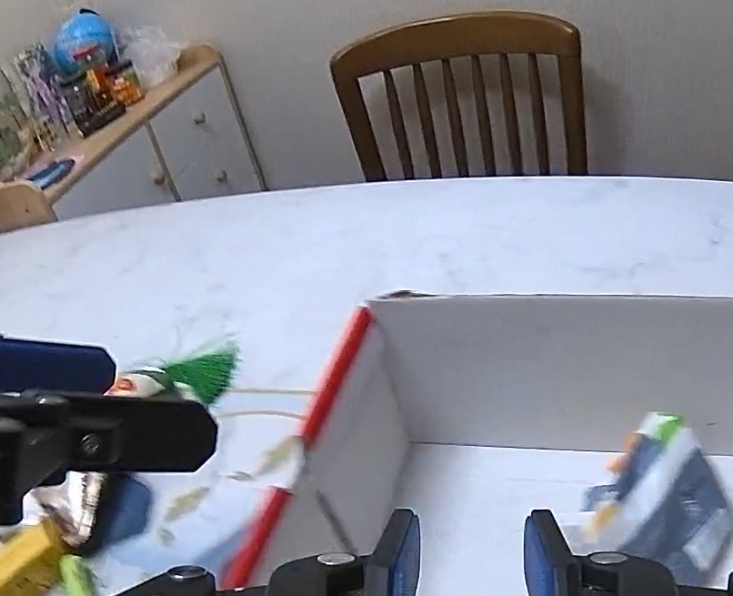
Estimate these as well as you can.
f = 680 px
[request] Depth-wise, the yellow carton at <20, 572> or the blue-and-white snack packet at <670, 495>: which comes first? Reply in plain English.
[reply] Of the two, the yellow carton at <20, 572> and the blue-and-white snack packet at <670, 495>, the one nearest the camera is the blue-and-white snack packet.
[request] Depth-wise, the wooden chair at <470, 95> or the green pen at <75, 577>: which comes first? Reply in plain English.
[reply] Of the two, the wooden chair at <470, 95> and the green pen at <75, 577>, the one nearest the camera is the green pen.
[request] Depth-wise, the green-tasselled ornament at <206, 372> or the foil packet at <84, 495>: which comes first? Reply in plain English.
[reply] Of the two, the green-tasselled ornament at <206, 372> and the foil packet at <84, 495>, the one nearest the camera is the foil packet.
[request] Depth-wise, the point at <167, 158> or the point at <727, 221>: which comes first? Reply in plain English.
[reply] Of the two, the point at <167, 158> and the point at <727, 221>, the one nearest the camera is the point at <727, 221>.
